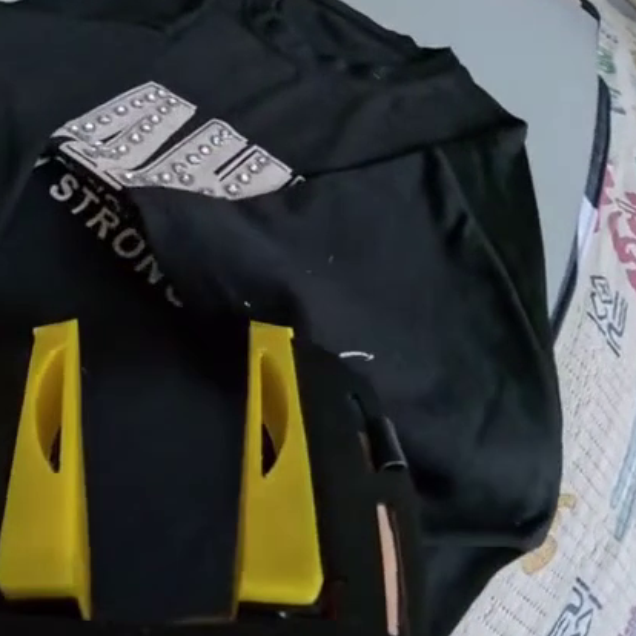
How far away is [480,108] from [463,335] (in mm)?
373

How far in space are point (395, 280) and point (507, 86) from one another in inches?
21.52

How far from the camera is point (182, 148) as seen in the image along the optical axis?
1.306 feet

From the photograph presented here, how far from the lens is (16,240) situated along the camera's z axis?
0.310m

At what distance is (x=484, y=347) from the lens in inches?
17.48

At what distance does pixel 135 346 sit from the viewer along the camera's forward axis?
1.062ft

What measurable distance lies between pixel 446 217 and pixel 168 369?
13.52 inches

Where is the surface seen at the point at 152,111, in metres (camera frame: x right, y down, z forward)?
(-0.157, -0.220, 0.402)

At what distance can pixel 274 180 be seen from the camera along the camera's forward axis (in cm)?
41.9

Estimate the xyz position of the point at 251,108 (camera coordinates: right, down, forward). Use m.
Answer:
(-0.061, -0.234, 0.455)

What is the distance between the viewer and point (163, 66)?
0.437 m

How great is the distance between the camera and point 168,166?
383 mm

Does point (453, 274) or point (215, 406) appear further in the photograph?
point (453, 274)

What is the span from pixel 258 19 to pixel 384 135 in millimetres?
251

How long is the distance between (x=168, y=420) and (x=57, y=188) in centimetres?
24.0

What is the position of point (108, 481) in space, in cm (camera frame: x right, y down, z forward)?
(-15.3, 12.7, 28.6)

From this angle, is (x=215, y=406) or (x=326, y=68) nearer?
(x=215, y=406)

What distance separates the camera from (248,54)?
0.496 meters

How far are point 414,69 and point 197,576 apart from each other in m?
0.678

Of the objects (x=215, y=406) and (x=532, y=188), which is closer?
(x=215, y=406)

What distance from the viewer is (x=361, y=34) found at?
595 mm
